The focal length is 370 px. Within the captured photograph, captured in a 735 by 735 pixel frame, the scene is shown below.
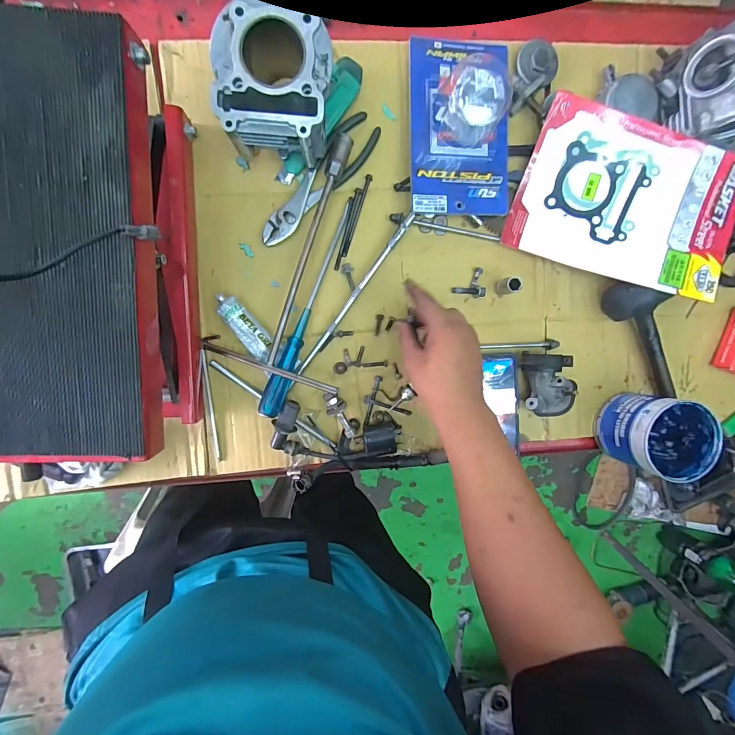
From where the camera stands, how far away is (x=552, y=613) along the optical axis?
285 mm

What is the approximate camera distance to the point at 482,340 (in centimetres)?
51.9

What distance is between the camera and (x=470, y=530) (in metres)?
0.347

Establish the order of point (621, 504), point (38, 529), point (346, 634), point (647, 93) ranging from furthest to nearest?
point (621, 504)
point (38, 529)
point (647, 93)
point (346, 634)

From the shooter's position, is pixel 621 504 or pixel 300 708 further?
pixel 621 504

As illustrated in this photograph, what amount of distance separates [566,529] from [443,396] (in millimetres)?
1344

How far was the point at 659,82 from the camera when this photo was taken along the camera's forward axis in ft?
1.514

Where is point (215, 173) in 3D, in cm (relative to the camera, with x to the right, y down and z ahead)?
(-18.9, -24.1, 45.6)

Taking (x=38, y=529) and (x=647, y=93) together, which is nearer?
(x=647, y=93)

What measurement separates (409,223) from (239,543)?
444 millimetres

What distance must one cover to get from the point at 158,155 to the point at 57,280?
8.16 inches

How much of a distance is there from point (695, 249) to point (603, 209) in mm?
127

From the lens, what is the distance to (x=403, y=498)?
1276 mm

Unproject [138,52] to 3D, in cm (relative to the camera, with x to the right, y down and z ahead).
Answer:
(-18.8, -25.9, 30.1)

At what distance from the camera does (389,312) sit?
19.30 inches

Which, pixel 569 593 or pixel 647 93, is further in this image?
pixel 647 93

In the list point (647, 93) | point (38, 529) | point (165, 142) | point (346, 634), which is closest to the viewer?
point (346, 634)

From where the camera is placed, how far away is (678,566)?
4.407ft

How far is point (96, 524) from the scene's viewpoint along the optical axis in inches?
47.67

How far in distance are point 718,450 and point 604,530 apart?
1.113 m

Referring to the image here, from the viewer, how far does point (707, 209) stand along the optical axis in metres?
0.475

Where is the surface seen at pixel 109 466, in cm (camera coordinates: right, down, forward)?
(-31.7, 12.2, 45.0)

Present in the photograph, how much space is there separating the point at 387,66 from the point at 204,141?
0.805 ft
